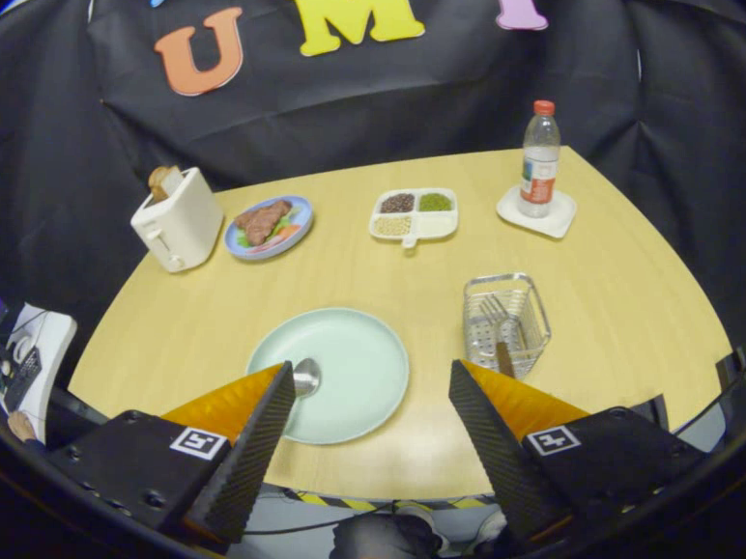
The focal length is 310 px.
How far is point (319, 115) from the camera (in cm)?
82.2
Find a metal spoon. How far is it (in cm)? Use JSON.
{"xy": [306, 377], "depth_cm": 31.7}
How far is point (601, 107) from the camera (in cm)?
71.2
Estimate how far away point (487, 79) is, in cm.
74.6
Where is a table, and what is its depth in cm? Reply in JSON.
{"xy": [621, 304], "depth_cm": 31.4}
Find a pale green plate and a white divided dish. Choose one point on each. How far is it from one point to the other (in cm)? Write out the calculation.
Pale green plate: pixel (351, 362), depth ≈ 33.7 cm
White divided dish: pixel (415, 215), depth ≈ 55.1 cm
Gap across the image ≈ 23.1 cm
Depth gap = 55.1 - 33.7 = 21.4 cm
Total distance = √(gap across the image² + depth gap²) = √(23.1² + 21.4²) = 31.5 cm
